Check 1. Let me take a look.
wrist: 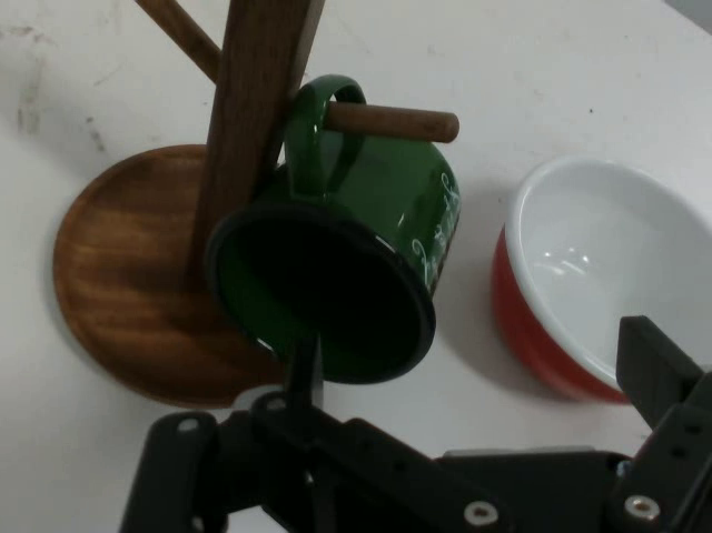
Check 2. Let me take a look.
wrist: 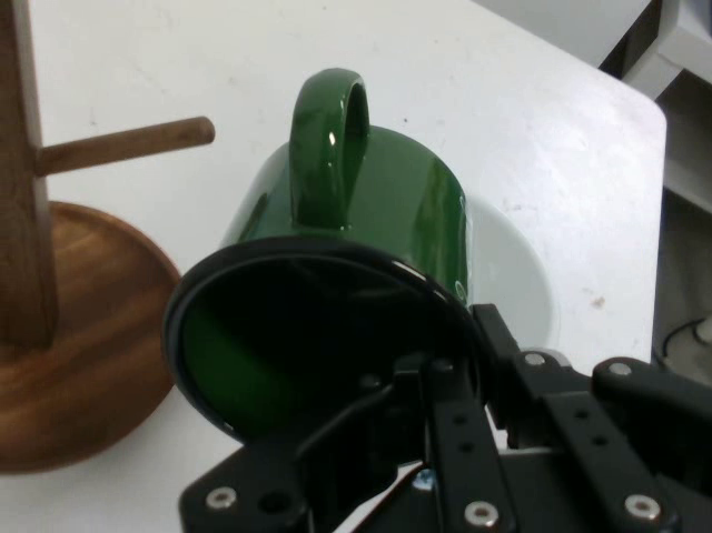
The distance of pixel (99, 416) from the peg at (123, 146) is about 15 centimeters.
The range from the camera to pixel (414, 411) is 15 centimeters.
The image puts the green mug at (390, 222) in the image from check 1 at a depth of 23 centimeters.
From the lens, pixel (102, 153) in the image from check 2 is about 23 centimeters away.
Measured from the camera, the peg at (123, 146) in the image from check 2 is 23 centimeters away.
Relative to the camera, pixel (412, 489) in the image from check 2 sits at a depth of 11 centimeters.
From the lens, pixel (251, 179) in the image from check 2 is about 44 centimeters away.
